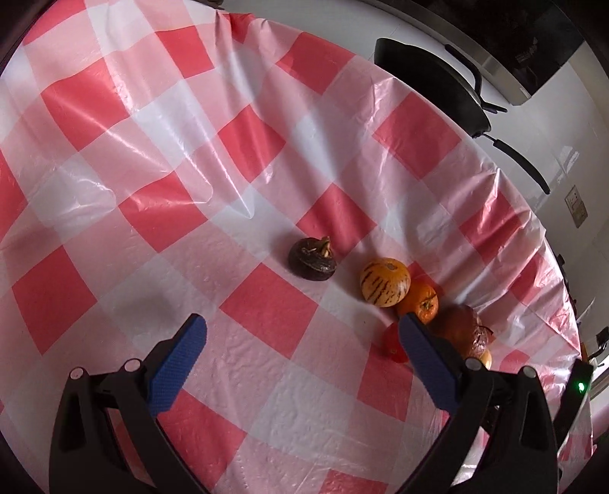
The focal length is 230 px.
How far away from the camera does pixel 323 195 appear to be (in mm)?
206

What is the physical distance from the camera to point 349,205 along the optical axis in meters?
0.204

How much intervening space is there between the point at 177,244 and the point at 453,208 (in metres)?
0.223

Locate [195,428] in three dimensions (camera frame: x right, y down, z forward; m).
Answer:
(-0.055, 0.091, 0.083)

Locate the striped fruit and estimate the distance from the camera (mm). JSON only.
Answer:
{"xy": [385, 282], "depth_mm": 186}

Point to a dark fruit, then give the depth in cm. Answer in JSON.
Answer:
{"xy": [312, 259], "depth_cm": 18.4}

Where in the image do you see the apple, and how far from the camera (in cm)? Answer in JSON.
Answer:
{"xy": [461, 329], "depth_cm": 18.1}

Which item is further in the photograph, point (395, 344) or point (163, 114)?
point (395, 344)

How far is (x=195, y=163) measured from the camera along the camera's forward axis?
16.3cm

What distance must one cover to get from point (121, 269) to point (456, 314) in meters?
0.290

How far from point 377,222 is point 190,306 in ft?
0.550

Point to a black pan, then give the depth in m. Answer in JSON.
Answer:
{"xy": [430, 84], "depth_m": 0.288}

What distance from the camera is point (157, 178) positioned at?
14.4 cm

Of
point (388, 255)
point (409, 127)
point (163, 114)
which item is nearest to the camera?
point (163, 114)

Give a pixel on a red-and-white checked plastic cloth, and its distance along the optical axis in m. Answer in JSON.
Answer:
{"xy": [152, 171], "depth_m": 0.139}

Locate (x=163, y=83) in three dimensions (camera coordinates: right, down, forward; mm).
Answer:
(-106, -126, 118)

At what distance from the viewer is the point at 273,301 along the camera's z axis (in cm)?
16.3

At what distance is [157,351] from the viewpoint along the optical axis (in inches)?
2.77

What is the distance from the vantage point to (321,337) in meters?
0.163

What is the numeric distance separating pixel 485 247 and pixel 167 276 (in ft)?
0.855

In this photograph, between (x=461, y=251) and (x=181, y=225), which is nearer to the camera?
(x=181, y=225)

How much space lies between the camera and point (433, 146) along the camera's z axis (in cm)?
15.4
